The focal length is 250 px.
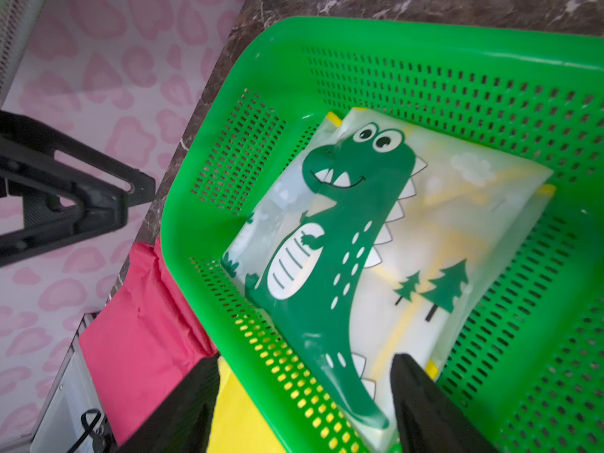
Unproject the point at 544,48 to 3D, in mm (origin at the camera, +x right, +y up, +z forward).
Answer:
(129, 88, 136)

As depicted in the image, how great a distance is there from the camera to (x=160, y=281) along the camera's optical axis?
0.38 m

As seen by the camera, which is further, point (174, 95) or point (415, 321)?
point (174, 95)

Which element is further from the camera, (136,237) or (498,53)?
(136,237)

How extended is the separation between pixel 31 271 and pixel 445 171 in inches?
25.71

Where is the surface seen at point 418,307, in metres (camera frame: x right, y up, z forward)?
(0.075, -0.049, 0.166)

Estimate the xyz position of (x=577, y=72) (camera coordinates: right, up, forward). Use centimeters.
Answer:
(14.1, 7.3, 13.1)

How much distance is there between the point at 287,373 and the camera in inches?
7.53

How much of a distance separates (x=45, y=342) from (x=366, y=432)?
2.179ft

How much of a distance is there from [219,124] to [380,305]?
0.24m

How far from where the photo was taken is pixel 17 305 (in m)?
0.45

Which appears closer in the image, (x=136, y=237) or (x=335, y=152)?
(x=335, y=152)

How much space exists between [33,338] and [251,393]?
1.924 feet

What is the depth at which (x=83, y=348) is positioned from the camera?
42.9cm

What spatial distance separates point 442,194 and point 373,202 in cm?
4.8

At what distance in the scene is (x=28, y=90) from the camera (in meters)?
0.36

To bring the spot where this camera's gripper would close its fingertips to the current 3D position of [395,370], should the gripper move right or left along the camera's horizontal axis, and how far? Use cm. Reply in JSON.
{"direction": "right", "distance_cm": 3.2}

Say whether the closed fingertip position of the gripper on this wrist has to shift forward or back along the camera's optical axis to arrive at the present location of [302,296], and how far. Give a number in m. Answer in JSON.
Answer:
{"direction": "forward", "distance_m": 0.109}

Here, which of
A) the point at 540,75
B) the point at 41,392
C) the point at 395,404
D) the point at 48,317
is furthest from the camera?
the point at 41,392

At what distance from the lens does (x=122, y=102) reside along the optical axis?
1.461 ft

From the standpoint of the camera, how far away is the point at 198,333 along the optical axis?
317 millimetres

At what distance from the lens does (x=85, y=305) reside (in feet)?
1.75

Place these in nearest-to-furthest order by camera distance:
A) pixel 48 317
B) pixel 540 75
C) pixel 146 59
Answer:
1. pixel 540 75
2. pixel 146 59
3. pixel 48 317

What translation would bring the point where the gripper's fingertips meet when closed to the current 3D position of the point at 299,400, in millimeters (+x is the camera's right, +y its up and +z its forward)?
(-2, -63, 82)

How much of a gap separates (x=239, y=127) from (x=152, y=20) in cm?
31.7

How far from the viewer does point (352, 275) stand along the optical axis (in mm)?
192

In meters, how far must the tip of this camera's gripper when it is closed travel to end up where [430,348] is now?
0.10
